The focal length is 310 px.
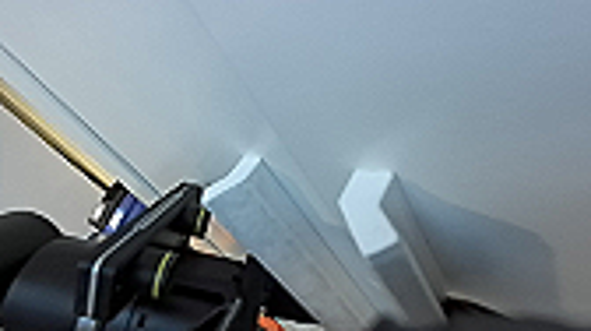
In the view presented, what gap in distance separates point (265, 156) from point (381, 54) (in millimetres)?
76

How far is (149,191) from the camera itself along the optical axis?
0.394 m

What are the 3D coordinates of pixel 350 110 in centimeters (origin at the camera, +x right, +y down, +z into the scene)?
(1.8, -1.6, 8.8)

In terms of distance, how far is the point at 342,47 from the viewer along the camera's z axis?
73 millimetres

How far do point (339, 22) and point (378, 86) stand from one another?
18 millimetres

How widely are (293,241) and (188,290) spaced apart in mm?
65

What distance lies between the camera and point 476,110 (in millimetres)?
67

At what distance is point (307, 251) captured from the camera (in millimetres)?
159

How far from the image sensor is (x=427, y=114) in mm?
74

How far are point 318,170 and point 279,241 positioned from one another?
4.9 cm

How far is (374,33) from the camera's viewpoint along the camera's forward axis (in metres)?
0.067

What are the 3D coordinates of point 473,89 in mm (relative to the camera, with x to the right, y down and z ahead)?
(39, -16, 64)

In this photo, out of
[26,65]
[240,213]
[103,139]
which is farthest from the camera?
[103,139]

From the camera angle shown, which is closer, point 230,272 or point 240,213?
point 240,213

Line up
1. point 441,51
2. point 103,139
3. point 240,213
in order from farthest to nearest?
point 103,139 > point 240,213 > point 441,51

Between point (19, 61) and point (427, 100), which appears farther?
point (19, 61)

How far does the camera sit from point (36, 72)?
0.272m

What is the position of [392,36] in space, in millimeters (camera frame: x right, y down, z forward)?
(22, -28, 65)

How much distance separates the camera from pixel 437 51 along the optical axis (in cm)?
6.2

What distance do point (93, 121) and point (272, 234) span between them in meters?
0.236

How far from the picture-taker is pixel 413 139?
8.2 cm

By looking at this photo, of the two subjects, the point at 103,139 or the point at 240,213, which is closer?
the point at 240,213

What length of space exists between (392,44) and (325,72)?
2.0 cm
